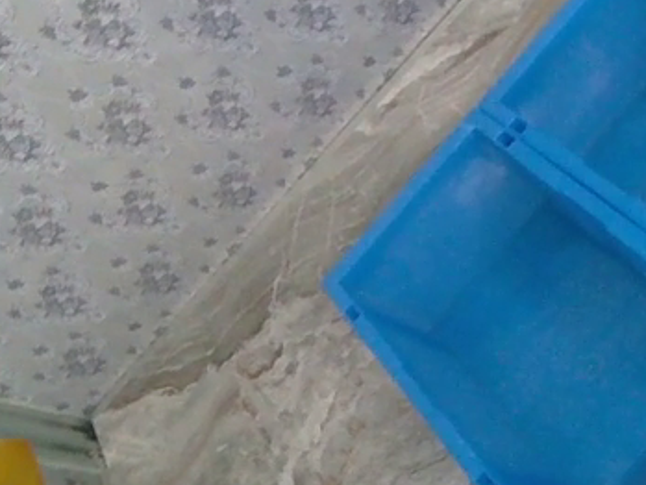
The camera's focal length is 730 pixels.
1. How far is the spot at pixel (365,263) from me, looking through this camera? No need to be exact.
about 47 centimetres
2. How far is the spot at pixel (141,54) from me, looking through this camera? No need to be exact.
about 58 centimetres
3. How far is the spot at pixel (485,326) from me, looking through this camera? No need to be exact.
about 51 centimetres
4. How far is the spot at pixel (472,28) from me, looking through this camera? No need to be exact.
about 63 centimetres
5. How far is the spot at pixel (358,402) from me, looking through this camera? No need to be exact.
about 56 centimetres
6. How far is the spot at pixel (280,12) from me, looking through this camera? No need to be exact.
about 61 centimetres
